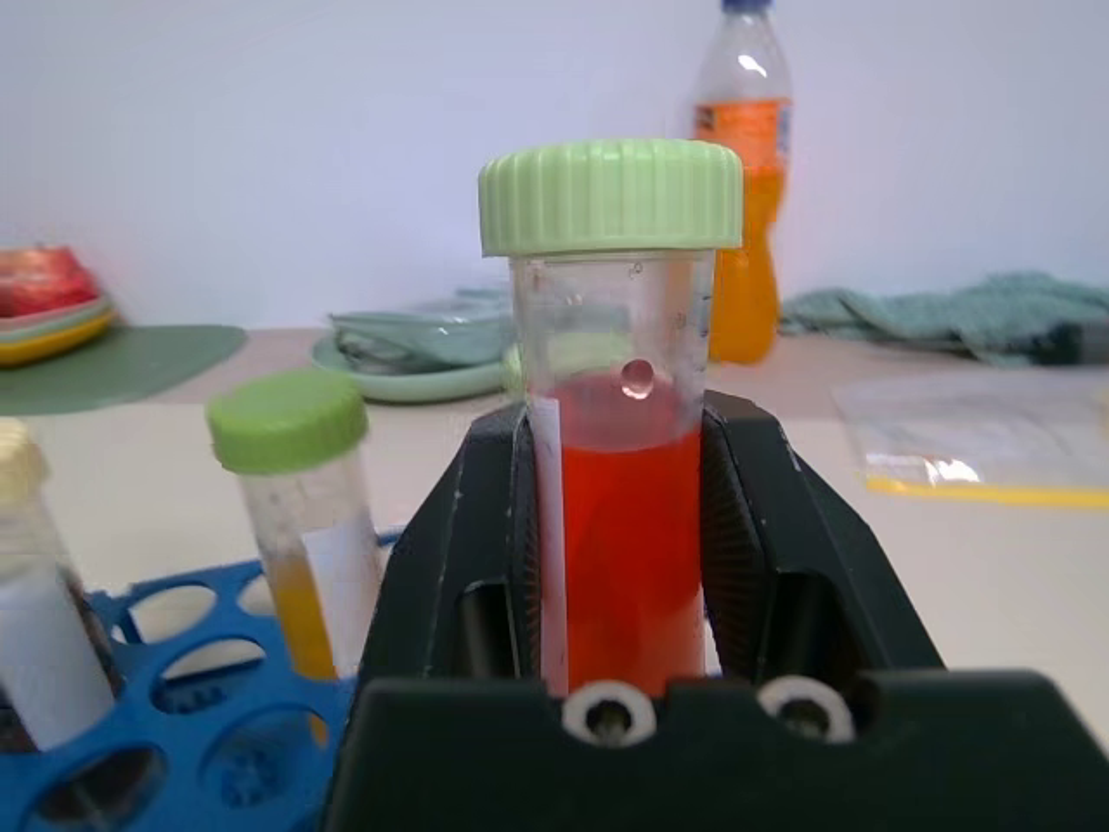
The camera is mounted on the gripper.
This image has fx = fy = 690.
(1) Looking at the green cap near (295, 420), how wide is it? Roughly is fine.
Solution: About 0.03 meters.
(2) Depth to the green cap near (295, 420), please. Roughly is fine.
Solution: Estimated at 0.14 meters.
